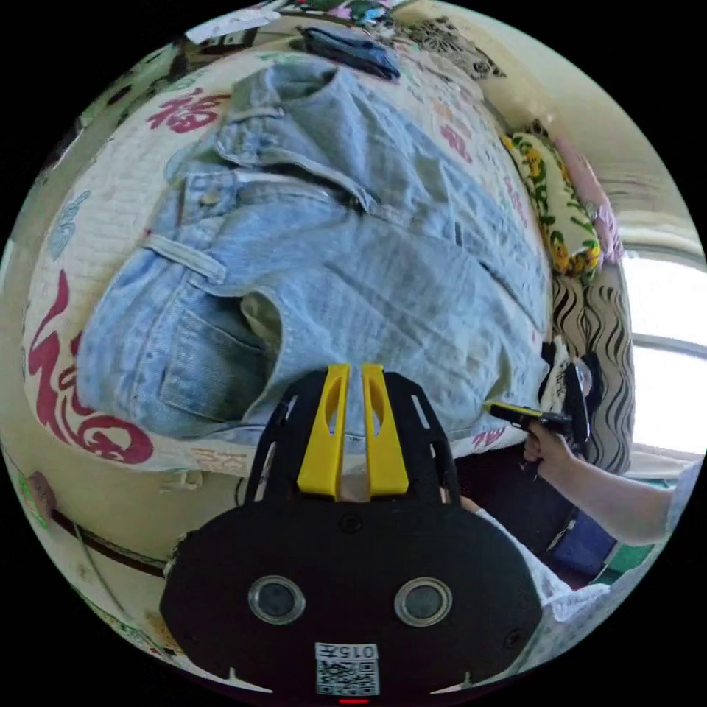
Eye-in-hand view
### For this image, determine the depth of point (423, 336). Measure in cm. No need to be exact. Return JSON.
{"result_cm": 24}

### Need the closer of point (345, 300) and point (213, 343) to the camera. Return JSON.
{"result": "point (213, 343)"}

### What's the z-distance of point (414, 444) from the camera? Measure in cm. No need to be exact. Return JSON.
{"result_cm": 7}

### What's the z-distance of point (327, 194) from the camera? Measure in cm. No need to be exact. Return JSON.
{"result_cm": 16}

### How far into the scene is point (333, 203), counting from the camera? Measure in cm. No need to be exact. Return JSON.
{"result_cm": 17}

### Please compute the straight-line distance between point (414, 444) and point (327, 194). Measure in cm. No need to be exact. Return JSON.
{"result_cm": 22}

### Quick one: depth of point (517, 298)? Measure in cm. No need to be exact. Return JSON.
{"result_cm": 42}

